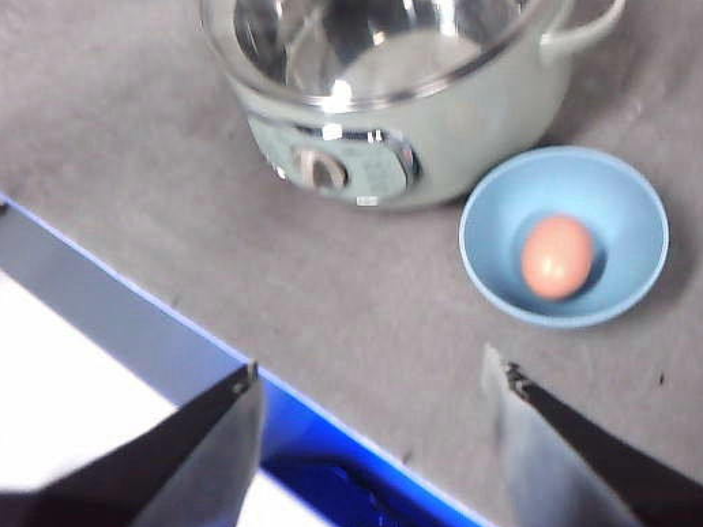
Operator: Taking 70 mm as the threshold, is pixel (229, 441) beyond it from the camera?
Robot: yes
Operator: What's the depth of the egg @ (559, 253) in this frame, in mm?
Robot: 376
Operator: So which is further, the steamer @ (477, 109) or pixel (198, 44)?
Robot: pixel (198, 44)
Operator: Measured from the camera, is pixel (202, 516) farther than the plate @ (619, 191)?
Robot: no
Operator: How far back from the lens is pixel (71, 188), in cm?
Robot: 56.0
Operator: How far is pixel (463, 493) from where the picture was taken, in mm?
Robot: 368
